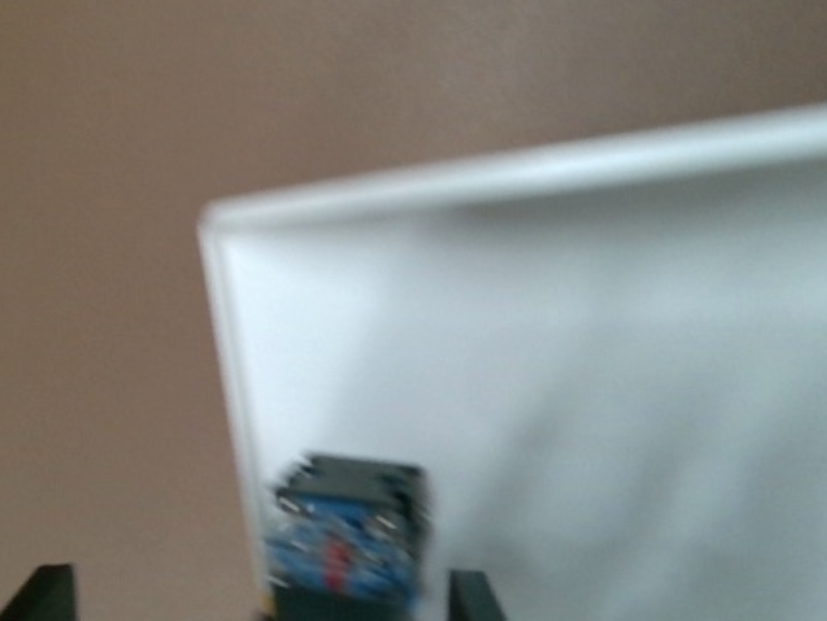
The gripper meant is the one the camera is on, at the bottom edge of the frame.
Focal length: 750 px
<question>Should the jaws be shifted right to match up with the button at pixel (347, 568)?</question>
<answer>yes</answer>
<question>What is the forward (approach-axis) distance from the jaw tips to the button at pixel (347, 568)?</question>
<answer>The button at pixel (347, 568) is 1.9 centimeters ahead.</answer>
